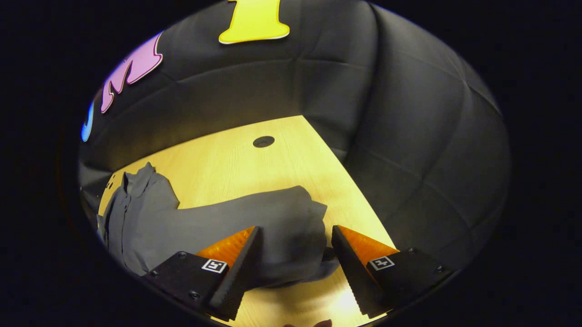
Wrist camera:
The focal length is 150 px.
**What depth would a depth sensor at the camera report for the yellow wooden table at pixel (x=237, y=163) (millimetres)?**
278 mm

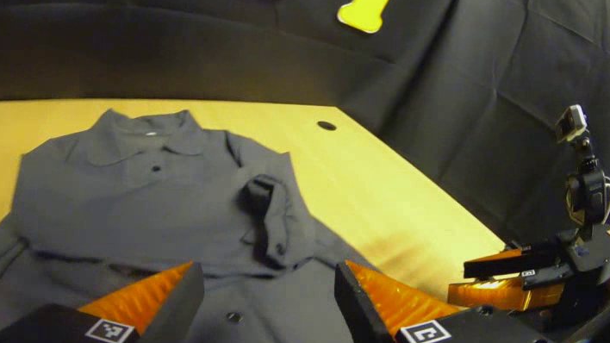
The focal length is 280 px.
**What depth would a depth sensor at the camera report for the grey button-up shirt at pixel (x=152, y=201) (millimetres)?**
299 mm

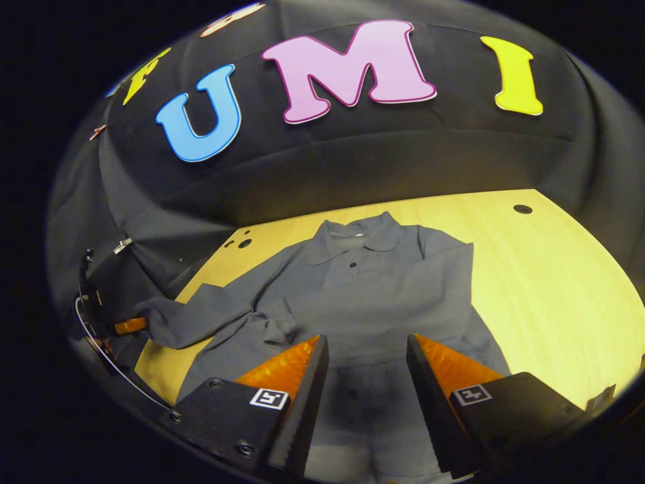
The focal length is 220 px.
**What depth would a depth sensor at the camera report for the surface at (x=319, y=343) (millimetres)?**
133 mm

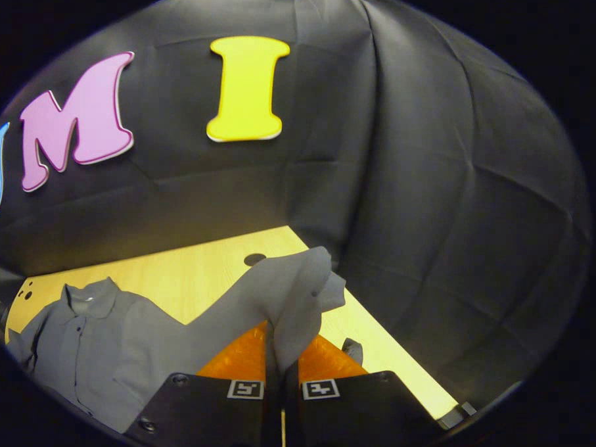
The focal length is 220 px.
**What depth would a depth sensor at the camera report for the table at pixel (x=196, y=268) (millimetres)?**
426 mm

